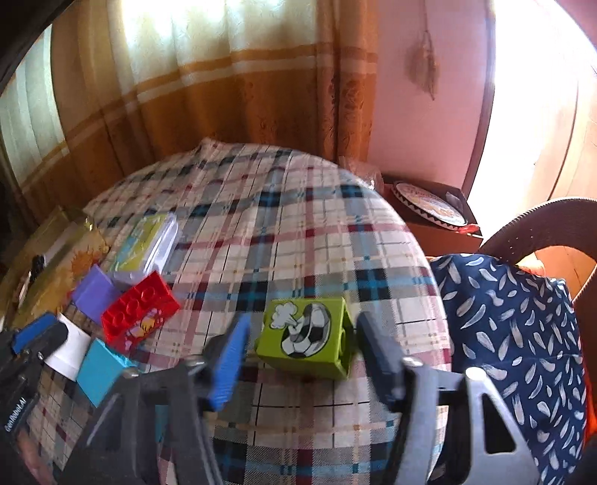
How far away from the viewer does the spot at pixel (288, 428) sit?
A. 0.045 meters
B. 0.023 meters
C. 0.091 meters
C.
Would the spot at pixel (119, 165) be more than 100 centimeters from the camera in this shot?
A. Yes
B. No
B.
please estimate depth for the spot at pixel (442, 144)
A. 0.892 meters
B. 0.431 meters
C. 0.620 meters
C.
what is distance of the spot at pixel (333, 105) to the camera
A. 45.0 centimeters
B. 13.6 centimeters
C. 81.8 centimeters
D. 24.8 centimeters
A.
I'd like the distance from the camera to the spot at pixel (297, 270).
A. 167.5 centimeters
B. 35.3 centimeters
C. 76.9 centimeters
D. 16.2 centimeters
D.
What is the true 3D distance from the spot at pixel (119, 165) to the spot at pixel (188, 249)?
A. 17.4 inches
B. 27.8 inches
B.
